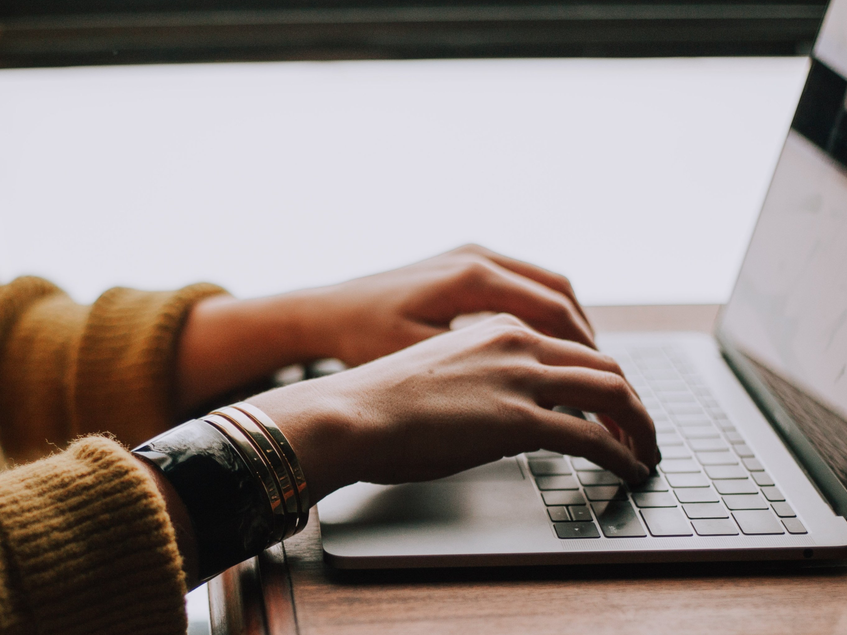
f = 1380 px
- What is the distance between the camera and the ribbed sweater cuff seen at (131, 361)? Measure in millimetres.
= 675
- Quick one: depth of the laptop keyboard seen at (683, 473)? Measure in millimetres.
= 604
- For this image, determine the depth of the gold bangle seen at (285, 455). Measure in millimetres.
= 541
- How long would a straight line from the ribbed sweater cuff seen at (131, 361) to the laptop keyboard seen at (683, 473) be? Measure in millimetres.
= 275
